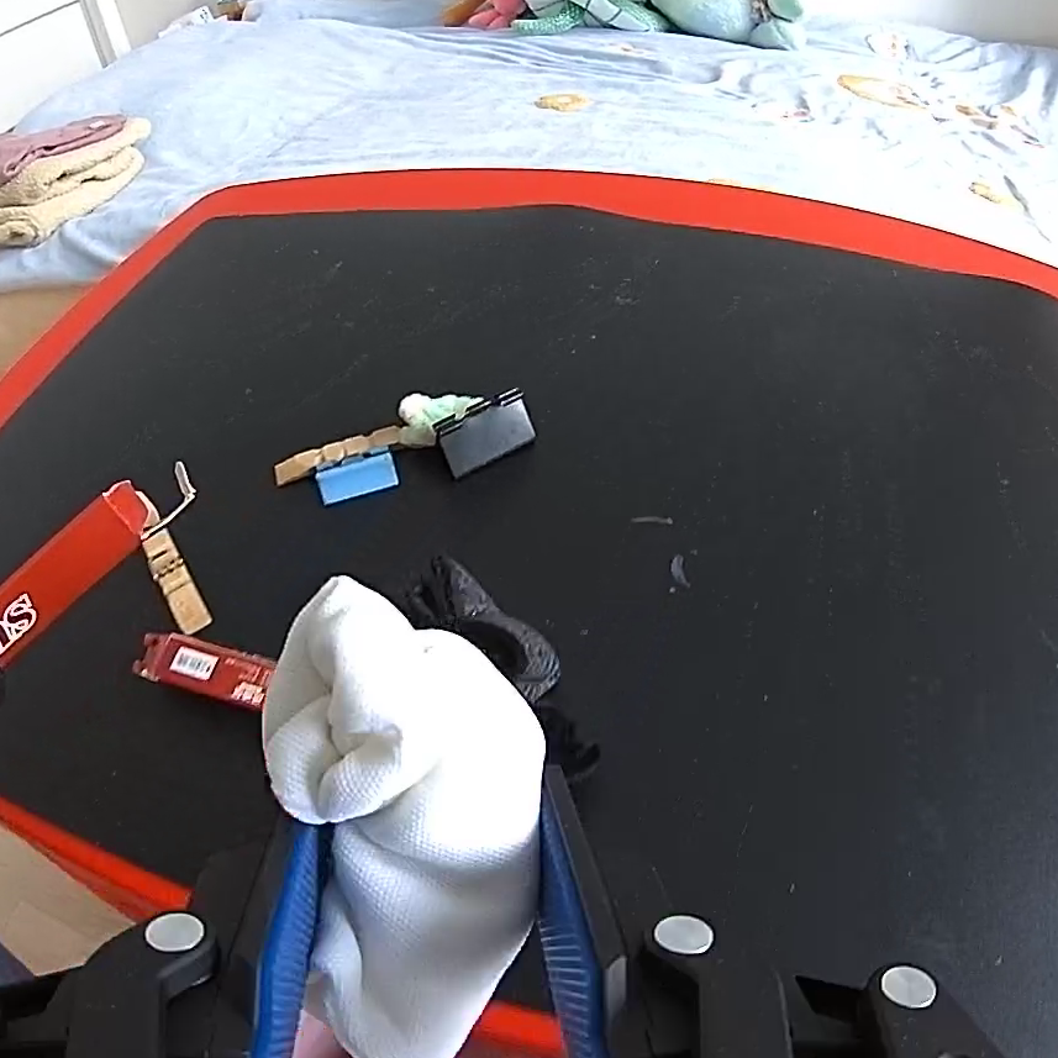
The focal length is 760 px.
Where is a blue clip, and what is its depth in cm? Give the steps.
Pixel: (357, 475)
Edge pixels: (319, 489), (394, 465)
Apparent size = √((394 − 319)² + (489 − 465)²) = 79 px
Actual size ≈ 3.2 cm
Distance from the camera = focal length × actual size / apparent size = 760 × 3.2 / 79 = 30.8 cm
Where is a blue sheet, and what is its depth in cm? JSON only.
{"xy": [988, 142], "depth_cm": 65.5}
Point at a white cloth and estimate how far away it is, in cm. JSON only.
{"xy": [398, 738], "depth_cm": 9.2}
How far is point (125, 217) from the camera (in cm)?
66.8
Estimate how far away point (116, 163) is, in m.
0.773
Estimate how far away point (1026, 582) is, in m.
0.227
